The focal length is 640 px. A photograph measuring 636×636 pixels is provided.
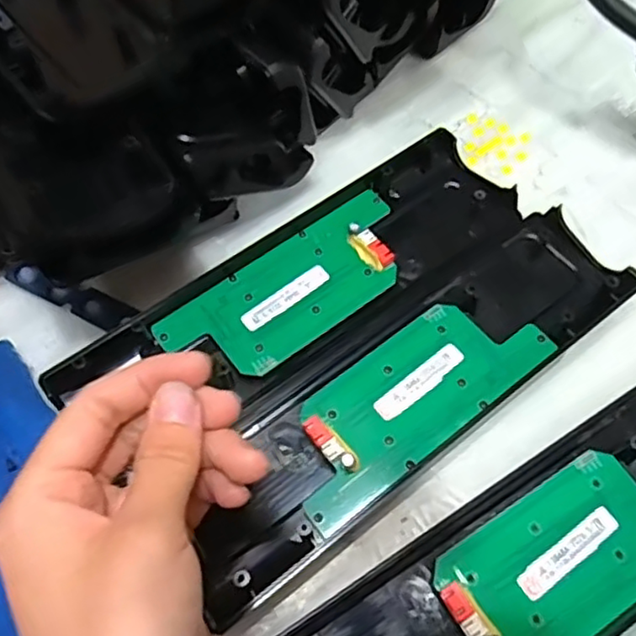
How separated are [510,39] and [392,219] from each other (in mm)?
173

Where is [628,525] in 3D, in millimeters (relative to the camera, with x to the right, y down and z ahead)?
(127, 85, 263)

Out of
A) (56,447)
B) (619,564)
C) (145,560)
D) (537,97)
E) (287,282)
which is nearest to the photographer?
(145,560)

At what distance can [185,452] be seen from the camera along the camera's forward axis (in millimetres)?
209

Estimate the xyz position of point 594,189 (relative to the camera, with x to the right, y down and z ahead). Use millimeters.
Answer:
(154, -72, 358)

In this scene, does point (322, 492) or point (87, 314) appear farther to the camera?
point (87, 314)

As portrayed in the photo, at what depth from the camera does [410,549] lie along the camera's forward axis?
0.27 metres

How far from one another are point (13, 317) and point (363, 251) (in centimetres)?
18.2

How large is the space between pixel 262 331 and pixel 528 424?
5.18 inches

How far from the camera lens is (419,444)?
283mm

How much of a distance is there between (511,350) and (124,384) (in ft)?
0.58

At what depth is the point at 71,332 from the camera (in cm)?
32.3

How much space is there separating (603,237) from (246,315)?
0.20 m

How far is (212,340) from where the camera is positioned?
31.2 cm

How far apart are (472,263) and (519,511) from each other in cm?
12.9

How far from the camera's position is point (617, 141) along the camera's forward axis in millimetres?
376

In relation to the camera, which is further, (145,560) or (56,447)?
(56,447)

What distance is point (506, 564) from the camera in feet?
0.84

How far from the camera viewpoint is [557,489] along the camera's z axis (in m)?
0.27

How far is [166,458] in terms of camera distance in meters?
0.20

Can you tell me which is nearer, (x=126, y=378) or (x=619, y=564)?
(x=126, y=378)

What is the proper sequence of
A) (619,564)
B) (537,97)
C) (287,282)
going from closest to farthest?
1. (619,564)
2. (287,282)
3. (537,97)

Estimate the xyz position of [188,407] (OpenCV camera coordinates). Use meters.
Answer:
(-0.044, 0.031, 0.220)
